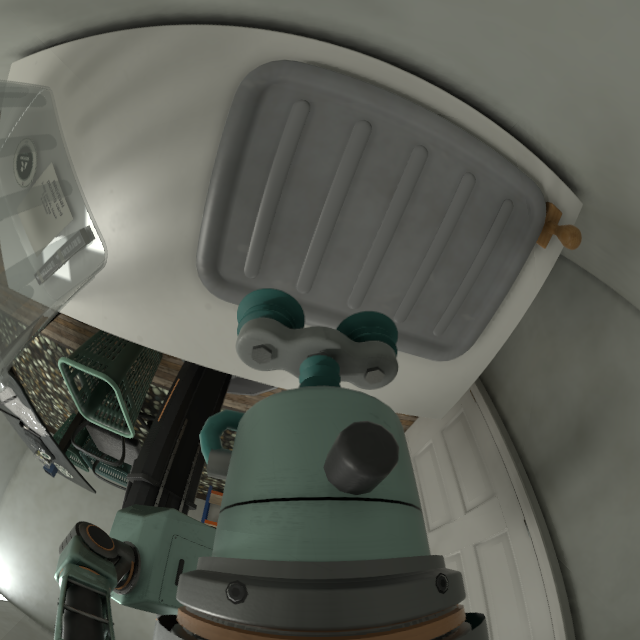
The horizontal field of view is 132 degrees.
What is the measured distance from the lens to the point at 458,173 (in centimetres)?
24.7

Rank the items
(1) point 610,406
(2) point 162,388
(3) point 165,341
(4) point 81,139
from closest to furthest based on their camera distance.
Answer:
(4) point 81,139 < (3) point 165,341 < (1) point 610,406 < (2) point 162,388

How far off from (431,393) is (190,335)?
0.416 metres

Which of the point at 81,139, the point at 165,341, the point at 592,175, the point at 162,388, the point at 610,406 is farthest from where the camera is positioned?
the point at 162,388

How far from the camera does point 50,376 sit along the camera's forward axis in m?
1.752

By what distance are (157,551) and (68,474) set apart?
1966 millimetres

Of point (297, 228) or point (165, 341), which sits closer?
point (297, 228)

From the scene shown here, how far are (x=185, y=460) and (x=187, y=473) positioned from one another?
0.146 ft

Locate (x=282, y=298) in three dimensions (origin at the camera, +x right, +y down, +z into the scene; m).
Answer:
(-0.017, -0.010, 0.122)

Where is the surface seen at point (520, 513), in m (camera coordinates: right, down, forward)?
(0.858, 0.828, 0.758)

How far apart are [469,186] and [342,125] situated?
0.152 meters

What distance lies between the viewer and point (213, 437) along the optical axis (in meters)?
0.069

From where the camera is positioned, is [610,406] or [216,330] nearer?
[216,330]

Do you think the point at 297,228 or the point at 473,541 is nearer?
the point at 297,228

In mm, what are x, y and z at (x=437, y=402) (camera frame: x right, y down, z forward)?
(220, 154, 471)

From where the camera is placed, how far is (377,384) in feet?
0.393

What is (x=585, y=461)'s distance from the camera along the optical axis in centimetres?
63.9

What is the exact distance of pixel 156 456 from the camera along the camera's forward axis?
664 mm

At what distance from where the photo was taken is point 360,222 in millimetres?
283

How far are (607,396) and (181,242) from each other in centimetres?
141.9

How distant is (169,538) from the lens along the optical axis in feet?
1.302

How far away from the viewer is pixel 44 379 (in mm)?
1791

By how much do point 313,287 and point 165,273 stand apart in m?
0.205
